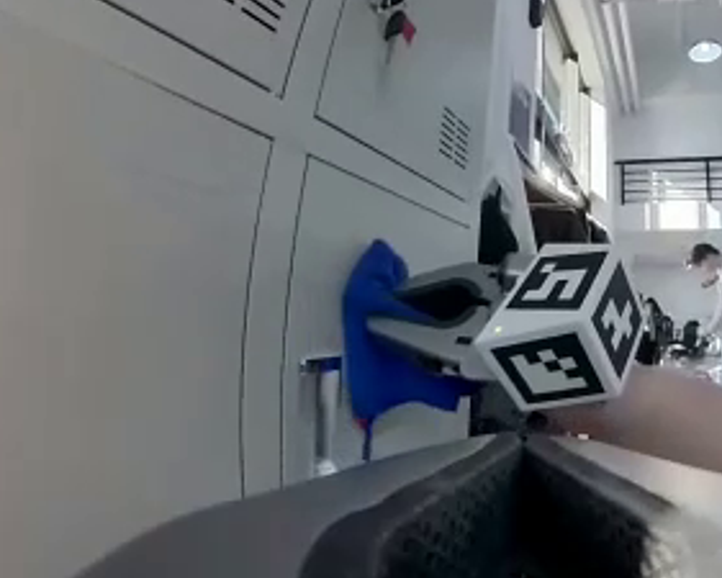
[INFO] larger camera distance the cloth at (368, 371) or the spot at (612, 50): spot at (612, 50)
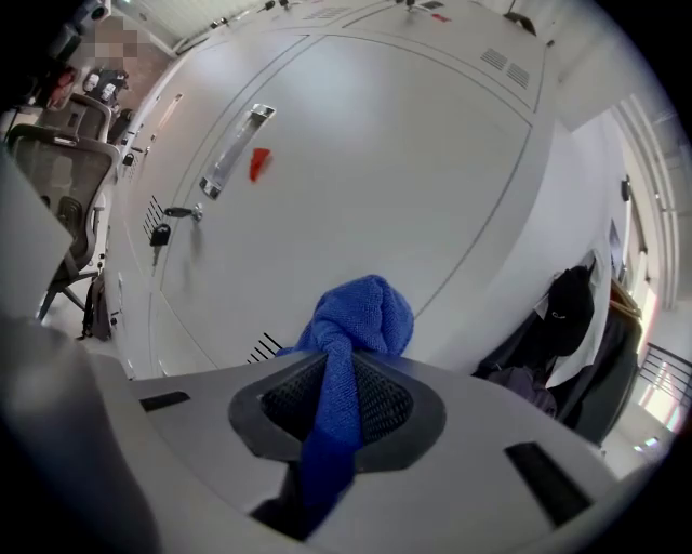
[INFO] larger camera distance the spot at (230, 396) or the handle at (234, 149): handle at (234, 149)
